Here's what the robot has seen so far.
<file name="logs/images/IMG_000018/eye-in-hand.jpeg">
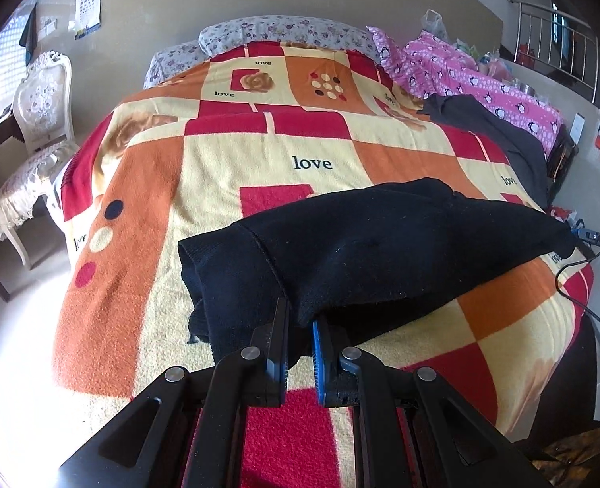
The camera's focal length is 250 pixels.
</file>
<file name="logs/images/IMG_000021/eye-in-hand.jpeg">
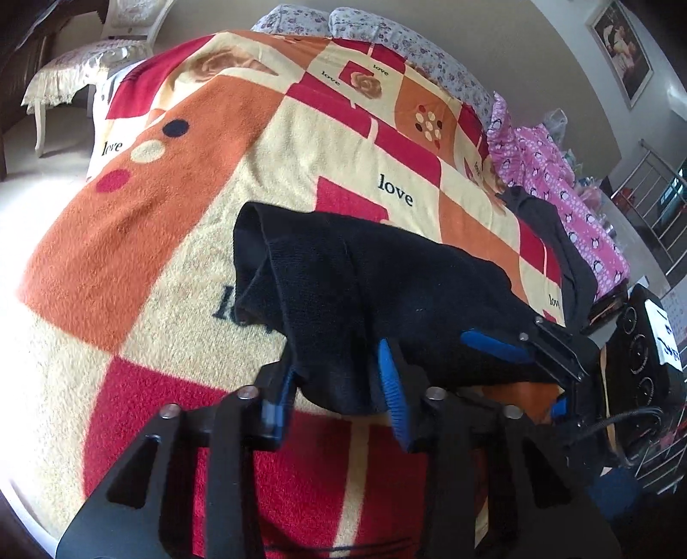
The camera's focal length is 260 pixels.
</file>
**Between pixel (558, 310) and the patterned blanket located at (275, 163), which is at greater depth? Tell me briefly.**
Pixel (558, 310) is further.

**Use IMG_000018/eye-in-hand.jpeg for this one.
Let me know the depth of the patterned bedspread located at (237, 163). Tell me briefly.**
Close to 308 millimetres.

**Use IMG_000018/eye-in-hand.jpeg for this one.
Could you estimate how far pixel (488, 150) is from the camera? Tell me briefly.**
The camera is 453 millimetres from pixel (488, 150).

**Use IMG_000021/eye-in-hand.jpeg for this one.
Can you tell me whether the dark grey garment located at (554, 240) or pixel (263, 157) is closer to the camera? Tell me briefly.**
Pixel (263, 157) is closer.

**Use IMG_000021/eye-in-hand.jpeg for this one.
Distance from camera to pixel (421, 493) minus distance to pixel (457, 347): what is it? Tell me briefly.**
Estimated -48 millimetres.

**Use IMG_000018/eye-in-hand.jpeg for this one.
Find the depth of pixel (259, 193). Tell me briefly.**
Approximately 283 millimetres.

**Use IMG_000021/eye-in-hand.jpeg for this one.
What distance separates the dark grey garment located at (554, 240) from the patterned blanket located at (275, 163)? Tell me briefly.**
I get 995 millimetres.

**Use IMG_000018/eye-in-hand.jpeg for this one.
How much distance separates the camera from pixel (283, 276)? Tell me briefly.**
151 millimetres from the camera.

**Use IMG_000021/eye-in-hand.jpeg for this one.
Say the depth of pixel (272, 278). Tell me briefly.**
It's 131 millimetres away.

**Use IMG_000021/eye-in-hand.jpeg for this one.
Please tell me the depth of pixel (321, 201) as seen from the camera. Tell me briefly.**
245 millimetres, roughly.

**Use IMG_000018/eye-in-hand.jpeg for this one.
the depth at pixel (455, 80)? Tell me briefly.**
880 millimetres.

